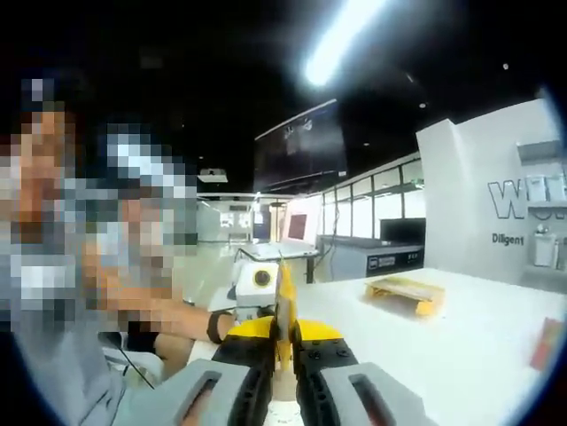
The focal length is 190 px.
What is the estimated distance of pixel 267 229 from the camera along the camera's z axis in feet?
16.482

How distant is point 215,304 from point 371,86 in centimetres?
268.2

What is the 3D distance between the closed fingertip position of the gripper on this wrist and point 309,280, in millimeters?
826

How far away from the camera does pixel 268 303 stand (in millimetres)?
255

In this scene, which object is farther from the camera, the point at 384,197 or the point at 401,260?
the point at 384,197

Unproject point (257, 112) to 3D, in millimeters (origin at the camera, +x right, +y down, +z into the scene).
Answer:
(-424, -1786, 2388)

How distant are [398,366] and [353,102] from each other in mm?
2826

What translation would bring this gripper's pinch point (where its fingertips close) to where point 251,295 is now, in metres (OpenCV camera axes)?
(-0.060, 0.036, 0.126)

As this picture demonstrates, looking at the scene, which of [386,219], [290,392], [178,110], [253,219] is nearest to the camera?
[290,392]

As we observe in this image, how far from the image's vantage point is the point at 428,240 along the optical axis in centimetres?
214.9

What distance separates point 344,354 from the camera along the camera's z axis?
6.3 centimetres

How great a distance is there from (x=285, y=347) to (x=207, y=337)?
0.934 feet

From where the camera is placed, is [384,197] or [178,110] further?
[384,197]

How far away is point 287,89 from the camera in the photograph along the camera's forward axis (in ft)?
6.254

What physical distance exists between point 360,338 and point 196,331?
1.097ft

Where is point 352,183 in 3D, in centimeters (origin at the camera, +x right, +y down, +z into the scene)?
(198.3, -142.3, 521.4)

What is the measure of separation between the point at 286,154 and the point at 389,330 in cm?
81.3

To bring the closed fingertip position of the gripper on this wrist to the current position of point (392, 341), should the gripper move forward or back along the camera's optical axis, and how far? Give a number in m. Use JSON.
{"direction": "forward", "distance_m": 0.165}

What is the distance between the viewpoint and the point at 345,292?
626 millimetres

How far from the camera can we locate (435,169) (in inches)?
76.47

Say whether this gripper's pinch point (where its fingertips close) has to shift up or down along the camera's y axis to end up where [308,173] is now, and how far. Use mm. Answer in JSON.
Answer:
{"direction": "up", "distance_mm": 297}

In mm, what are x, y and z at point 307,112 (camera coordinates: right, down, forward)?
(103, -547, 734)

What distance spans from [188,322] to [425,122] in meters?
3.389

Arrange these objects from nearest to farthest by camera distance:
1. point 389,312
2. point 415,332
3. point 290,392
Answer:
point 290,392 < point 415,332 < point 389,312

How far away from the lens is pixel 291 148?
2.685ft

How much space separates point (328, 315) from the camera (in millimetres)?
451

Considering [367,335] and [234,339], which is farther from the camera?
[367,335]
